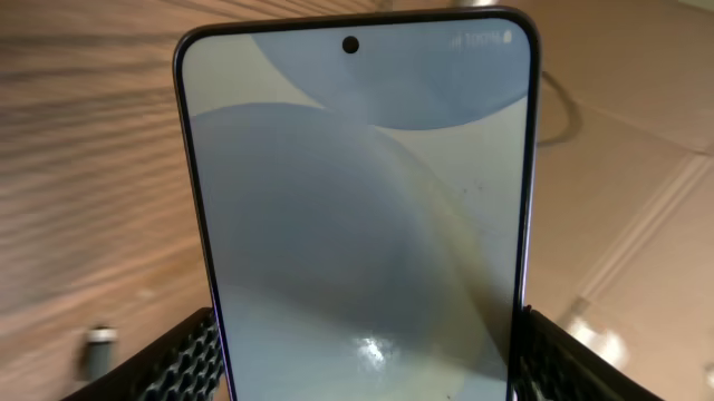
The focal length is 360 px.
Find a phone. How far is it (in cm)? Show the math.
Location: (358, 116)
Edge pixels: (197, 210), (528, 203)
Apparent span = sqrt((528 - 197)^2 + (210 - 203)^2) = 331 px
True span ≈ 7.3 cm
Distance from the camera = focal length * true span / apparent span = 360 * 7.3 / 331 = 7.9 cm
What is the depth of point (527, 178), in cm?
7.7
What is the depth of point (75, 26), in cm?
11.2
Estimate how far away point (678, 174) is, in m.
0.715
